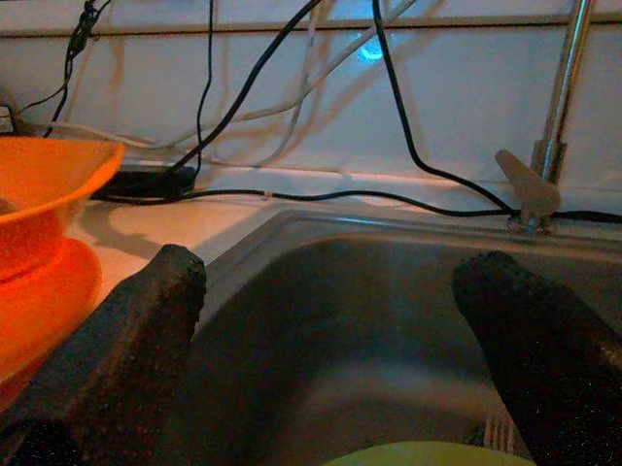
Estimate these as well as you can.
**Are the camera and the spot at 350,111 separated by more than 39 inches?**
no

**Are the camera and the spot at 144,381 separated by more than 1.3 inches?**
yes

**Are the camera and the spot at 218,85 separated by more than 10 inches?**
yes

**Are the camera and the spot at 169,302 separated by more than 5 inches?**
no

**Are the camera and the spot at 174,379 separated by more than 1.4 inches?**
yes

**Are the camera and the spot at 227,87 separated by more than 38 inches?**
no

